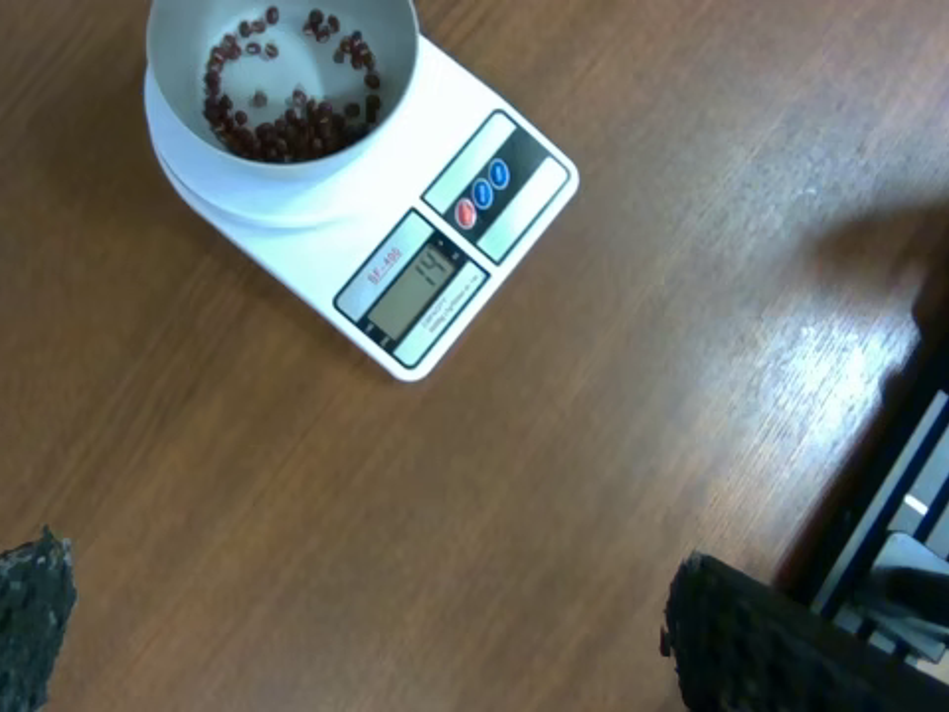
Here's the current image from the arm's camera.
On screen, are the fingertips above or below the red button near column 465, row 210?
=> Below.
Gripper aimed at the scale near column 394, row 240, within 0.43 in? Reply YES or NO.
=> NO.
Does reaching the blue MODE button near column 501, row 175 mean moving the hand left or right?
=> Right.
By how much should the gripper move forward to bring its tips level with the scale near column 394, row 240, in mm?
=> 259 mm.
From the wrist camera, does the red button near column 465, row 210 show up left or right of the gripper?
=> Right.
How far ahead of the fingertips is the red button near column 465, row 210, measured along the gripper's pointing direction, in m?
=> 0.272 m.
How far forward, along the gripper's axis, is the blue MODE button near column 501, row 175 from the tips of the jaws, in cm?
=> 28.4 cm.
